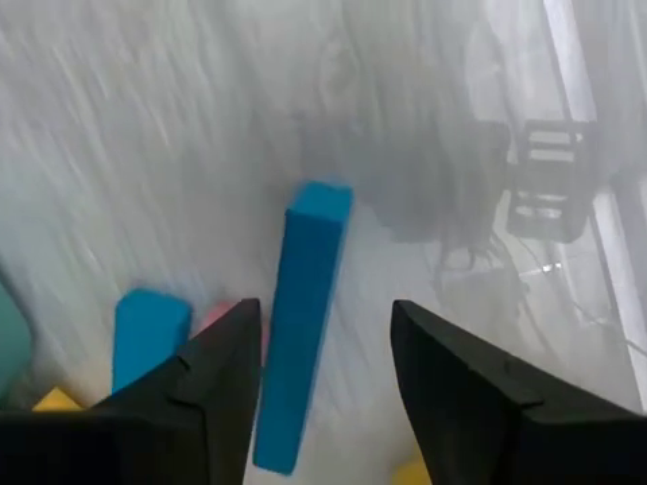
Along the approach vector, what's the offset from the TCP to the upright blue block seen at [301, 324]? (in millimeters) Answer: 13 millimeters
